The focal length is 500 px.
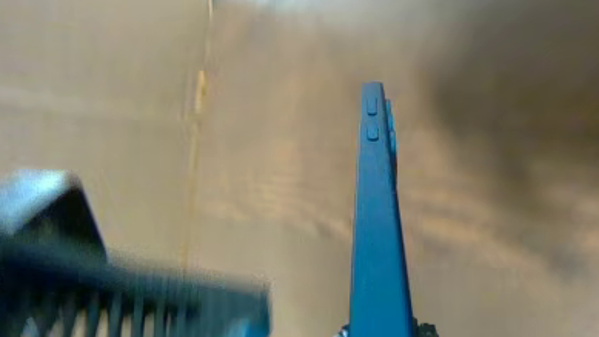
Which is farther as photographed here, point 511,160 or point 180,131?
point 180,131

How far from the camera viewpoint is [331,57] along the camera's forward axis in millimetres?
418

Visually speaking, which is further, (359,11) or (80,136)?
(80,136)

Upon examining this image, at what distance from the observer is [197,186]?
78.7cm

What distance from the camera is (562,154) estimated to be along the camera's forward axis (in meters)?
0.199

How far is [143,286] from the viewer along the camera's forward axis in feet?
0.381

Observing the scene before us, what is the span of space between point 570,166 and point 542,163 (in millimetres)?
15

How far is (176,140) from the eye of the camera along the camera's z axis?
813mm

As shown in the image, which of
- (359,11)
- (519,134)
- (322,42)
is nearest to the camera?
(519,134)

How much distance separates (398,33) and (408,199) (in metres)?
0.114

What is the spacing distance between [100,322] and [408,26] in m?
0.266

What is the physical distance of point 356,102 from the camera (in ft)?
1.213

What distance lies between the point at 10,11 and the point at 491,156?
2.341 ft

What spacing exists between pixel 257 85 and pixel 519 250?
0.417m

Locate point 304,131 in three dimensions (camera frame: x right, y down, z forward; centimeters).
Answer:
(0.6, -3.2, 45.0)

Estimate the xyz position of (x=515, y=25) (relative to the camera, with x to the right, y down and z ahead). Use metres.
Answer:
(0.105, -0.070, 0.235)

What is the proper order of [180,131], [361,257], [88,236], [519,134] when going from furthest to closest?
[180,131], [519,134], [88,236], [361,257]

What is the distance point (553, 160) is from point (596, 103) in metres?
0.029

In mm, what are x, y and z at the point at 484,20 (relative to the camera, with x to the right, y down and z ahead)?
(97, -78, 255)

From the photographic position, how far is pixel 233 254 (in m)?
0.592

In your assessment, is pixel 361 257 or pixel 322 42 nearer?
pixel 361 257

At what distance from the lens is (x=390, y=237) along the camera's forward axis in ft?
0.339

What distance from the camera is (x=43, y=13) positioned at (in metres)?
0.748
